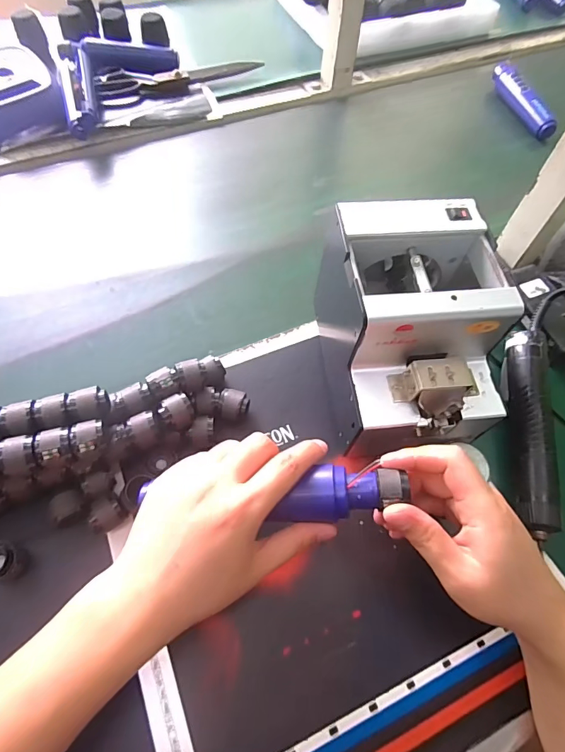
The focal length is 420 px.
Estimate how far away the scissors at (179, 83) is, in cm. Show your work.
Edges: (97, 91), (263, 63)
Real span parallel to the image plane ≈ 27.6 cm
Apparent span = sqrt((263 - 97)^2 + (91 - 63)^2) = 168 px
Depth = focal length * real span / apparent span = 420 * 27.6 / 168 = 69.0 cm
